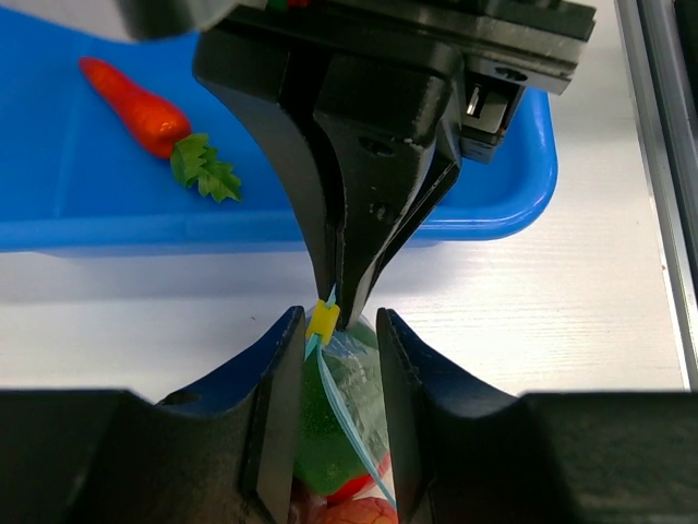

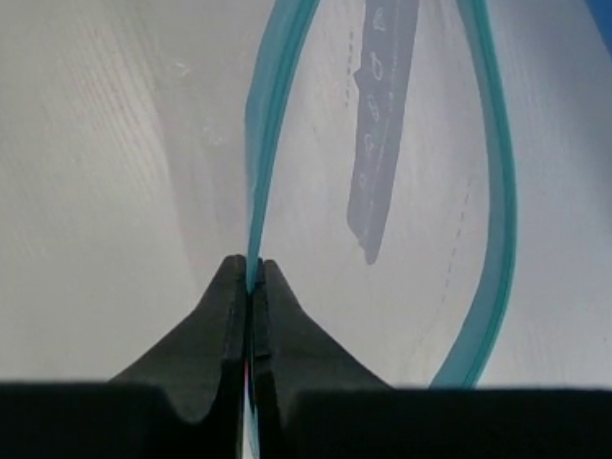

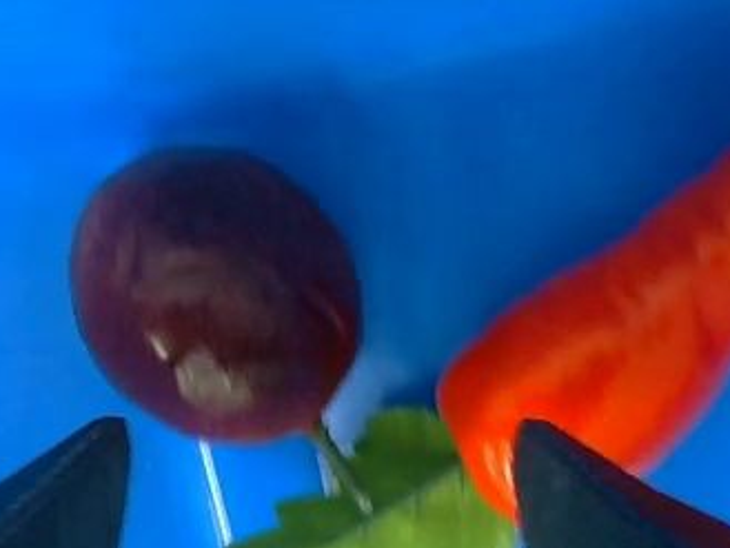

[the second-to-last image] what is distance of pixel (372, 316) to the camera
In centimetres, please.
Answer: About 35.5 cm.
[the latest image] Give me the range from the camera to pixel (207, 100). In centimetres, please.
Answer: About 20.1 cm.
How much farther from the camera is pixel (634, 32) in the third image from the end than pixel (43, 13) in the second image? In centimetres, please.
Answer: 12.0 cm.
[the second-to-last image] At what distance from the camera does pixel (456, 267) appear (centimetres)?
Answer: About 34.5 cm.
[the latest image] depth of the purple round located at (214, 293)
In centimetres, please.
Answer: About 16.2 cm.
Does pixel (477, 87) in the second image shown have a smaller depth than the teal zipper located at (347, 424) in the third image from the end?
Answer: No.
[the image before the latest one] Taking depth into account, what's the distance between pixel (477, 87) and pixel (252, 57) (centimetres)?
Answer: About 10.7 cm.
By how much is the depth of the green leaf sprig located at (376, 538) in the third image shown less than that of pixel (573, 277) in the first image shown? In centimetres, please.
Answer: 15.1 cm.
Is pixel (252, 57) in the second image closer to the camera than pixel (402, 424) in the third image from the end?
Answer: No.
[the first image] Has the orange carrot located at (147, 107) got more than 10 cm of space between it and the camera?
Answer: Yes.
